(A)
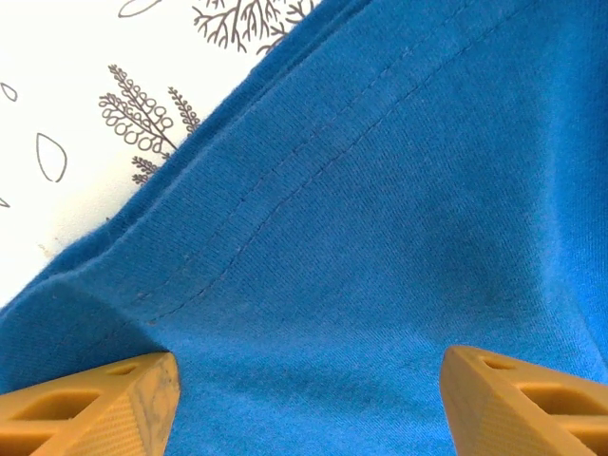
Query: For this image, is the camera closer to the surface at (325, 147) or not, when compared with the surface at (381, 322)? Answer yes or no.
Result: Yes
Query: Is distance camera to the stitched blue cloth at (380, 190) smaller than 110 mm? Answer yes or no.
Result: Yes
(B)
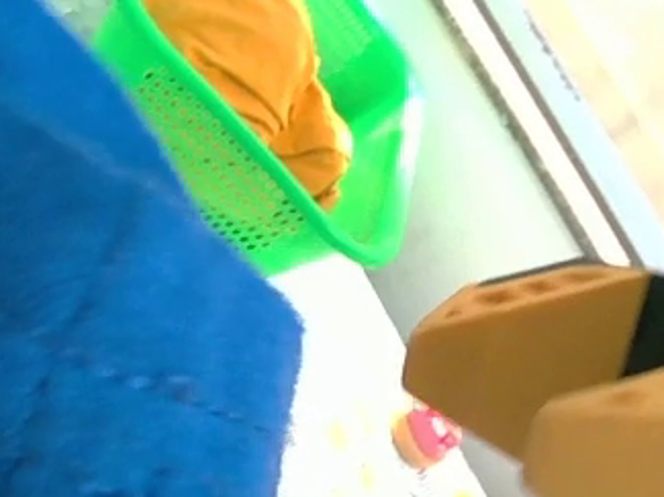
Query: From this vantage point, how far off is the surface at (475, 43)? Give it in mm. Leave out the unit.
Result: 796
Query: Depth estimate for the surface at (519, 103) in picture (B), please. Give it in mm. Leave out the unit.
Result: 785
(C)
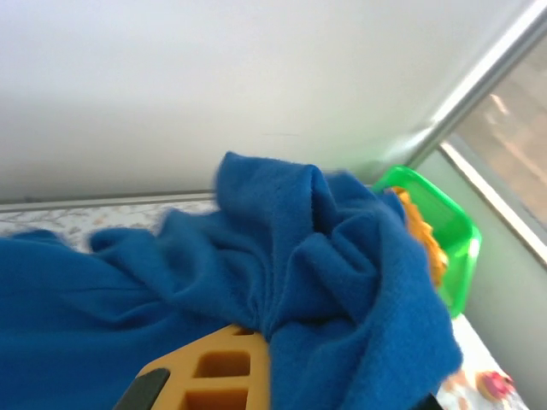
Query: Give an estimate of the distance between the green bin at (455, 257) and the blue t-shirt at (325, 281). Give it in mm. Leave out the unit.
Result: 804
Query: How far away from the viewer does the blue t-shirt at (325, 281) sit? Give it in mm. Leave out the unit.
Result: 74
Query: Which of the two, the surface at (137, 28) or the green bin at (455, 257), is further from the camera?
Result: green bin at (455, 257)
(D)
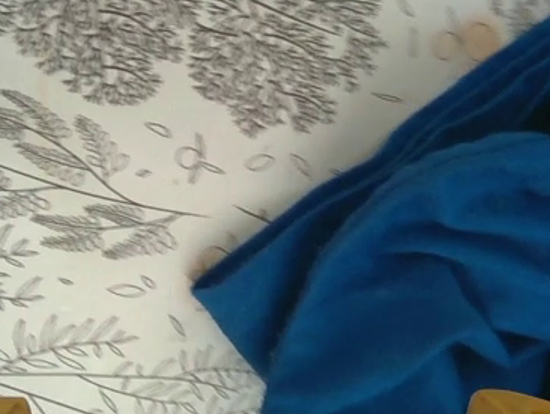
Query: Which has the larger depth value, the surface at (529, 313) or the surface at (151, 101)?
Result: surface at (529, 313)
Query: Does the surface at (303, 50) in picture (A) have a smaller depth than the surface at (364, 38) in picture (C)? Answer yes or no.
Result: Yes
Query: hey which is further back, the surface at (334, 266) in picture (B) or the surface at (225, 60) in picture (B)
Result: surface at (334, 266) in picture (B)
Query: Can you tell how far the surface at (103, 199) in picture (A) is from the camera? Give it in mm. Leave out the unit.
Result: 74
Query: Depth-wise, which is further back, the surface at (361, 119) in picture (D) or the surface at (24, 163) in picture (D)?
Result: surface at (361, 119) in picture (D)
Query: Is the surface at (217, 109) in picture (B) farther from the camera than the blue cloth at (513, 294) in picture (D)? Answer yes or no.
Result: Yes
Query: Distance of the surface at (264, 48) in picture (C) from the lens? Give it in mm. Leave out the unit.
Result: 482
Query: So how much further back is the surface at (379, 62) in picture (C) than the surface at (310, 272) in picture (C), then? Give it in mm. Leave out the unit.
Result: 509
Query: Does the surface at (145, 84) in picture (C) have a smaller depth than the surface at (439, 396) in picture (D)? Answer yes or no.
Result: No
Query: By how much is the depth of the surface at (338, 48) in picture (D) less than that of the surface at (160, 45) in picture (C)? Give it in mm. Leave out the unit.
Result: 261
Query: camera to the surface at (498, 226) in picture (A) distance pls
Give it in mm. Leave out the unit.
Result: 88
